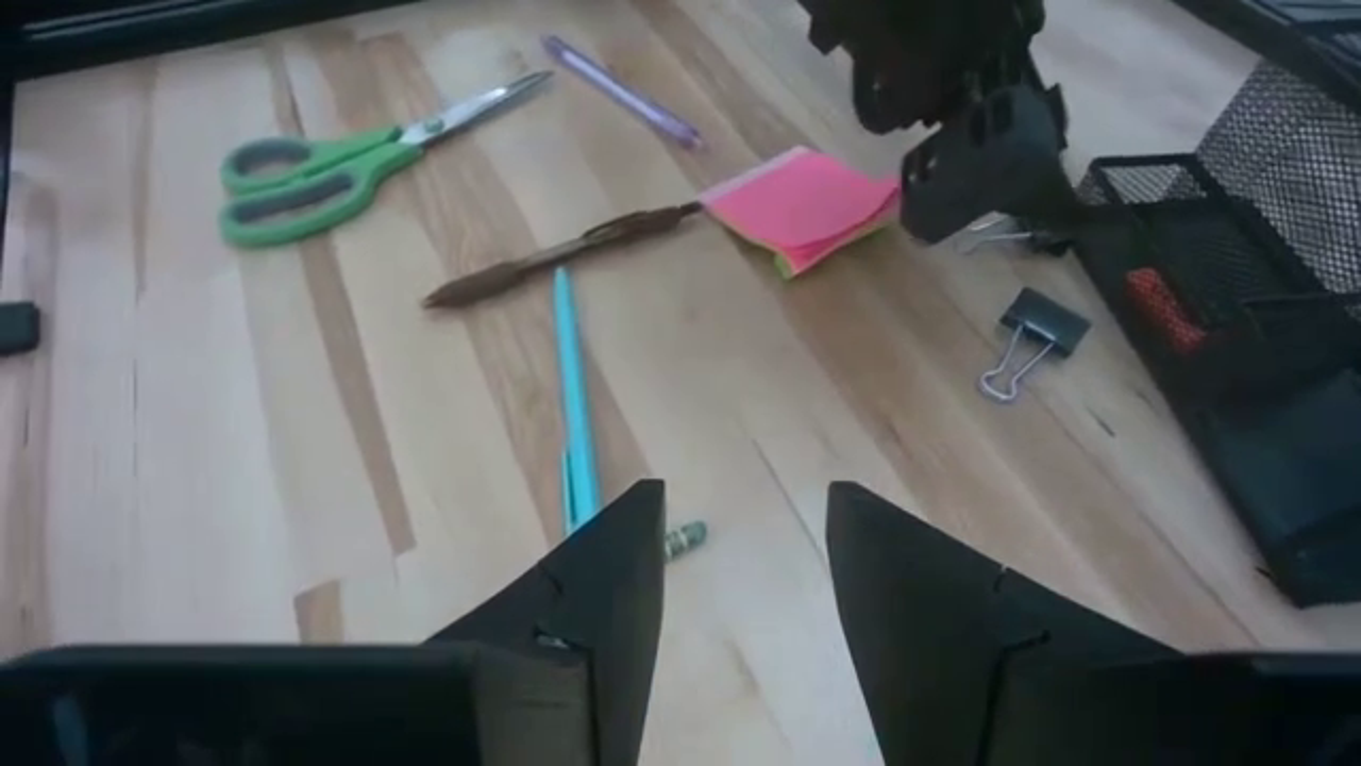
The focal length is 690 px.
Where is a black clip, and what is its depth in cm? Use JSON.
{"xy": [1036, 320], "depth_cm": 30.5}
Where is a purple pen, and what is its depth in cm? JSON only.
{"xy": [568, 56], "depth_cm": 42.5}
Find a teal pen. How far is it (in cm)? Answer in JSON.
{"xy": [579, 456], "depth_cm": 26.9}
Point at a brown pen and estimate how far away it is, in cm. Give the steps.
Location: (630, 226)
Edge pixels: (424, 305), (699, 203)
Size in the image = sqrt((699 - 424)^2 + (305 - 203)^2) = 293 px
True size ≈ 14.3 cm
Depth = focal length * true size / size in the image = 690 * 14.3 / 293 = 33.7 cm
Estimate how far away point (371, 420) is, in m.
0.282
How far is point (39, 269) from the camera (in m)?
0.322
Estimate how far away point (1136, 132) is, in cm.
40.4
